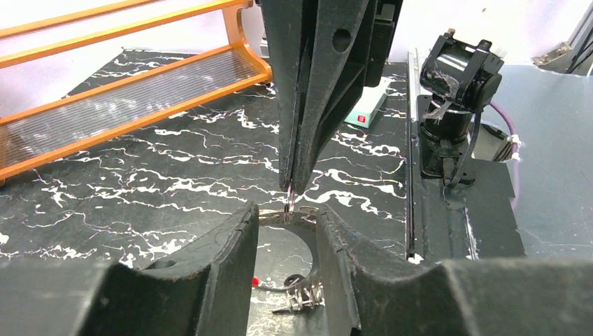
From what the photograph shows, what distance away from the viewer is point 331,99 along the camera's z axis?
0.15 metres

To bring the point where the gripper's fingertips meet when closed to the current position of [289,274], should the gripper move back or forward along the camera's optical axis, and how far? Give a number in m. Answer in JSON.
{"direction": "forward", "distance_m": 0.186}

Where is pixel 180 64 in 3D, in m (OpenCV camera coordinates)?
(-0.241, -0.234, 0.659)

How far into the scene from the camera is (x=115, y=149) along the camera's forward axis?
50.5 centimetres

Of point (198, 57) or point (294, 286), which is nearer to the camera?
point (294, 286)

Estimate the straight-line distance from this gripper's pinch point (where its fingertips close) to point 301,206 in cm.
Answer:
25.3

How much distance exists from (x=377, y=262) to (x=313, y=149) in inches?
3.52

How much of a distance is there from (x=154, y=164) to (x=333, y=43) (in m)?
0.42

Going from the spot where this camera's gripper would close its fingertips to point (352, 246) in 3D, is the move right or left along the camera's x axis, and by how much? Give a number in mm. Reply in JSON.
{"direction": "right", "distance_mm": 20}

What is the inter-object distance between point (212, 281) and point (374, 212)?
0.35 meters

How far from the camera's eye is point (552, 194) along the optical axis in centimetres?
38.4

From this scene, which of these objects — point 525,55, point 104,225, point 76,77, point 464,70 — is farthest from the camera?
point 76,77

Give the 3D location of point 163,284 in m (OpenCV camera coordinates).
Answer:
(-0.018, 0.016, 0.043)

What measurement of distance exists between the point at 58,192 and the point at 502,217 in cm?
61.1

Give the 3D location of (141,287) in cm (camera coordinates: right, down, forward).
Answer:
(-1.9, 1.5, 3.8)

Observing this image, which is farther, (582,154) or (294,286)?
(582,154)

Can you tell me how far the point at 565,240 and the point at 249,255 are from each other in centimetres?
40.5

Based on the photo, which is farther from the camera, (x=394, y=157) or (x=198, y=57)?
(x=198, y=57)

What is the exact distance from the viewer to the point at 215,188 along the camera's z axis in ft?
1.41

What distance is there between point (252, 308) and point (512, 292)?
31.7 centimetres

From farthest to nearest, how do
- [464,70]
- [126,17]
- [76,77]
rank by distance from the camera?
[76,77] > [126,17] > [464,70]

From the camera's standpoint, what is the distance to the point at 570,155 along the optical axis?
42.9 centimetres

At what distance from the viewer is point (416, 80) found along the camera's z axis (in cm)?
59.7

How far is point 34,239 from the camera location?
390 millimetres

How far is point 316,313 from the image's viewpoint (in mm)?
306

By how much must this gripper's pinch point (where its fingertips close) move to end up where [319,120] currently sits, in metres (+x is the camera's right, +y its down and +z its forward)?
(0.016, -0.042, -0.004)

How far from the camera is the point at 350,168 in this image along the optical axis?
0.44 metres
